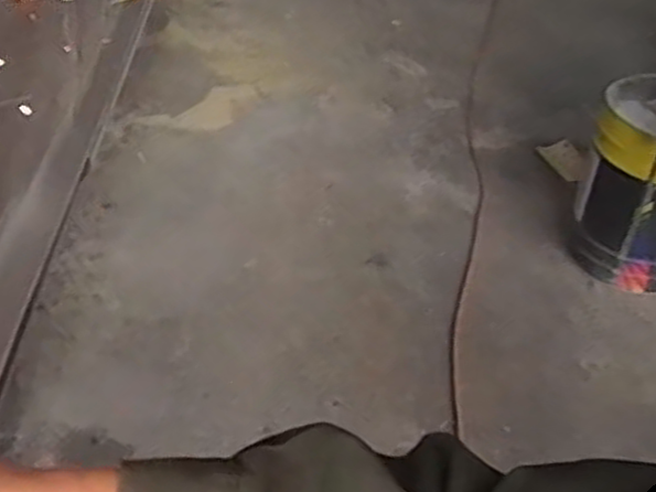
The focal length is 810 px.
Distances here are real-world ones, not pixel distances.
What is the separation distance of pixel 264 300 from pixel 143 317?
0.216 meters

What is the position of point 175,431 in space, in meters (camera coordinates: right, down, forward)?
(-0.234, 0.286, 1.255)

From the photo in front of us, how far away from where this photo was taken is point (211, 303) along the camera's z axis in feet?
4.839

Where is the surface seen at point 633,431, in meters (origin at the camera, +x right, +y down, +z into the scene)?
(0.513, 0.312, 1.345)

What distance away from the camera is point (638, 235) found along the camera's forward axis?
5.078ft

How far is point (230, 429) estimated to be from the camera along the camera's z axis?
4.136 feet

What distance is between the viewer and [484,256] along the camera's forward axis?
1.666m

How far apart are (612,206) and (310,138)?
741mm

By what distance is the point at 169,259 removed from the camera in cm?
154.9

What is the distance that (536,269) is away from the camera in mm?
1624

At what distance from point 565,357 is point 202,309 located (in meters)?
0.660

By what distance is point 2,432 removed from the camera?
1221 mm

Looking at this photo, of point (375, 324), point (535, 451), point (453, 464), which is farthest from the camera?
point (375, 324)

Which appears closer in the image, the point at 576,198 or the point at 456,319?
the point at 456,319

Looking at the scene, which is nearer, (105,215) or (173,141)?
(105,215)

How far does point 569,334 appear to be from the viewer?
4.898ft

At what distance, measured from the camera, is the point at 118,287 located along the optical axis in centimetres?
148.1

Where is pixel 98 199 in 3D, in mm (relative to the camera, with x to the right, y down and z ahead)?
(-465, -95, 1660)

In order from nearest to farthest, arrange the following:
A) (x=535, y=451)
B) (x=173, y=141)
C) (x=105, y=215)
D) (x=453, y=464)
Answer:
(x=453, y=464), (x=535, y=451), (x=105, y=215), (x=173, y=141)

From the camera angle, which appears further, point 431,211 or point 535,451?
point 431,211

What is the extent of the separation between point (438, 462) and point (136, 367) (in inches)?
41.11

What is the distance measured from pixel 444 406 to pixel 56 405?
621 mm

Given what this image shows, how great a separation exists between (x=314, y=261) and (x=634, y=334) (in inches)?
24.61
